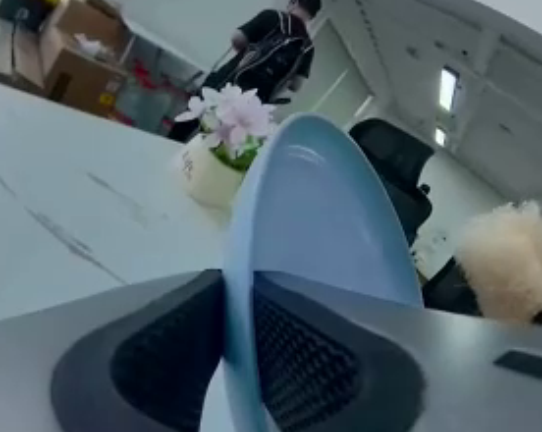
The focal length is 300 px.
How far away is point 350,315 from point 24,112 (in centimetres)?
42.9

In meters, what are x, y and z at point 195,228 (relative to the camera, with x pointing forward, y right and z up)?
(0.429, -0.108, -0.021)

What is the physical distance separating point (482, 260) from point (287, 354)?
0.445ft

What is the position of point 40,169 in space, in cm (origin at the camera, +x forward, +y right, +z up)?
(26.9, -25.3, 3.7)

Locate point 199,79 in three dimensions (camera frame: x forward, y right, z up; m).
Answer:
(2.232, -0.590, 1.124)

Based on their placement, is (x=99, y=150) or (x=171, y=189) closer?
(x=99, y=150)

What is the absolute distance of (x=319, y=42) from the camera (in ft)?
11.700

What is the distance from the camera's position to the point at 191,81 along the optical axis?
224.4cm

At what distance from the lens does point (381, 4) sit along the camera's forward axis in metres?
2.907

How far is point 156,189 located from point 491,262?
1.311ft

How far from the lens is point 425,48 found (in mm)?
3209

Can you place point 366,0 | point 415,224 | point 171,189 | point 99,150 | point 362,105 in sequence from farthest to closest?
point 362,105 > point 366,0 > point 415,224 > point 171,189 > point 99,150

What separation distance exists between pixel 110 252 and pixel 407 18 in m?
3.871

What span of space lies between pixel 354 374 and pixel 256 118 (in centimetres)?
39.3

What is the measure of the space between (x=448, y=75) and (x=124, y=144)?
345.0cm

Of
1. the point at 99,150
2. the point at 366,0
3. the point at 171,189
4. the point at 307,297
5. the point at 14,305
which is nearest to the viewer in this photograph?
the point at 307,297

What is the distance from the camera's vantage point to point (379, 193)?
218 mm

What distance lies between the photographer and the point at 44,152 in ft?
0.943

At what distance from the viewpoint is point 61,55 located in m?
1.176

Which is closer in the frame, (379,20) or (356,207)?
(356,207)

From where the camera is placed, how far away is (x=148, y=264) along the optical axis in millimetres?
313

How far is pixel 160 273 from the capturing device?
0.317 m

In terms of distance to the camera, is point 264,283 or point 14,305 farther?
point 14,305
